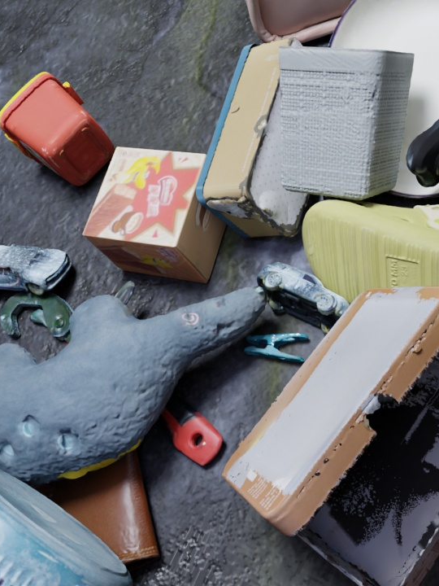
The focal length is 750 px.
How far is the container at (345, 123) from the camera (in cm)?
61.2
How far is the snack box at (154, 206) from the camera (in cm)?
67.9
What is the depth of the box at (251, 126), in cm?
67.0
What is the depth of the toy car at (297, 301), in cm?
63.0
